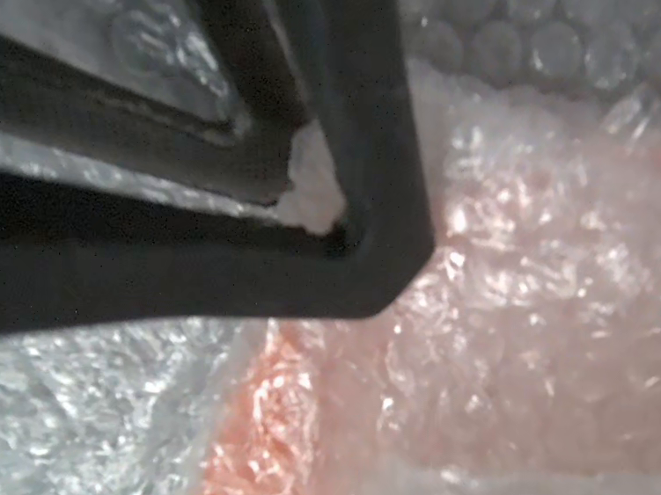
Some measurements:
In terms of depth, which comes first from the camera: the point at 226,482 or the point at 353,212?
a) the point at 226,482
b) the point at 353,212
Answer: b)
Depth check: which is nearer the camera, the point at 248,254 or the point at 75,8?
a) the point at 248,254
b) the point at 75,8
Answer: a)
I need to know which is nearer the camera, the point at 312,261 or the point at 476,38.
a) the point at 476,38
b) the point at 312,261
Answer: b)
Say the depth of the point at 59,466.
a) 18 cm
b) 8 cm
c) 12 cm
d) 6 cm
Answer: c)
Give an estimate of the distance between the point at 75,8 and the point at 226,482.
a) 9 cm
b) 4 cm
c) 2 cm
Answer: a)
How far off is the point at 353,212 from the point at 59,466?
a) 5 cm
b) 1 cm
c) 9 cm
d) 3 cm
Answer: c)
